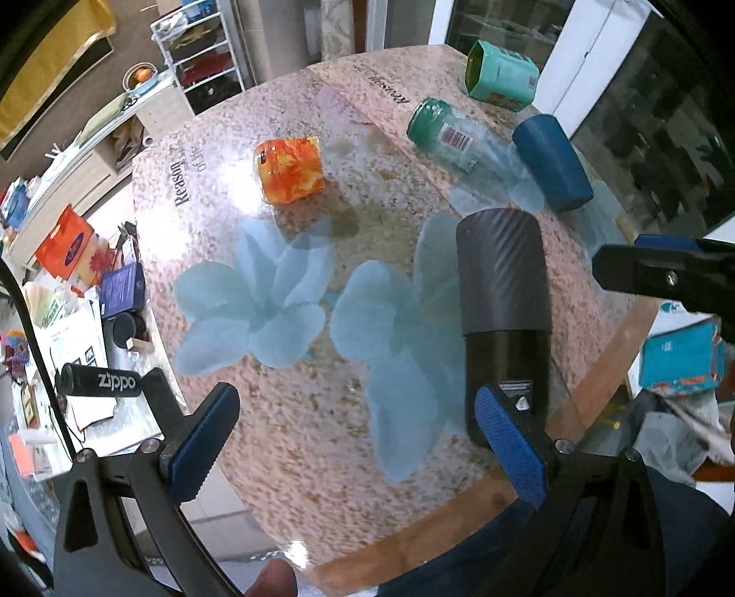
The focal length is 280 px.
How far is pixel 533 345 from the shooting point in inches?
6.33

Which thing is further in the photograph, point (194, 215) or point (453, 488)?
point (194, 215)

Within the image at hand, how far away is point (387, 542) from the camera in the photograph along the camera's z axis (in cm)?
18.5

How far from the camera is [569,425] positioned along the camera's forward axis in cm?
21.1

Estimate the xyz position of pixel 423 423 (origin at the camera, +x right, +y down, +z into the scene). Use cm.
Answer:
(5.1, 9.6, 21.4)

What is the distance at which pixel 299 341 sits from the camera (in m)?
0.228

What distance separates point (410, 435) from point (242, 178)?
0.306 m

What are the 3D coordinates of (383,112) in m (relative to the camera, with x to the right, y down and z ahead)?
(0.029, -0.248, 0.300)

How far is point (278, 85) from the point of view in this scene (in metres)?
0.318

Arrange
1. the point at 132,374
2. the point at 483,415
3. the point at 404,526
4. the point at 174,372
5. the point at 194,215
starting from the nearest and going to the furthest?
the point at 483,415 → the point at 404,526 → the point at 174,372 → the point at 194,215 → the point at 132,374

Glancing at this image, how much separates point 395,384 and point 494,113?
0.404 m

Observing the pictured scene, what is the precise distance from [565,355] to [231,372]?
0.319m

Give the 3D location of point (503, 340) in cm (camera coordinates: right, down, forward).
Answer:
(9.3, 2.2, 16.6)

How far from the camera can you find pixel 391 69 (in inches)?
13.14

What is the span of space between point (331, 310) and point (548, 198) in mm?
284

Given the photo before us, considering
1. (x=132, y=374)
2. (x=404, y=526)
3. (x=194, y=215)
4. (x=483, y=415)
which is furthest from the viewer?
(x=132, y=374)

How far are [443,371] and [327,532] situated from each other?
0.585ft

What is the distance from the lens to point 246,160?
276mm

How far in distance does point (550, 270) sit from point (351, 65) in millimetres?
424

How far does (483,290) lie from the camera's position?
0.181 meters

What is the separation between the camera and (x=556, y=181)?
0.790 feet

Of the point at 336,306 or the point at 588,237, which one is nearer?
the point at 336,306
